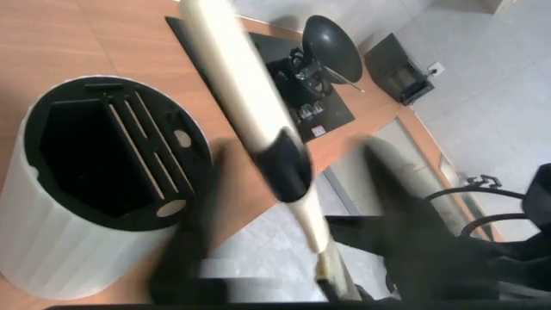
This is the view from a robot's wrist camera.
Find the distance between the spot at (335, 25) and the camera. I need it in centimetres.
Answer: 107.7 cm.
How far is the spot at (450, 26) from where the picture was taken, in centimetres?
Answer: 169.3 cm.
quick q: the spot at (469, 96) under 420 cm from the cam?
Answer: Yep.
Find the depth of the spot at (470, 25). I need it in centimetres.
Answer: 164.4 cm.
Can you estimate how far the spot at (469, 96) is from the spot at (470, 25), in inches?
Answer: 16.3 in.
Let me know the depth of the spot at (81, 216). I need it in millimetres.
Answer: 167 mm.
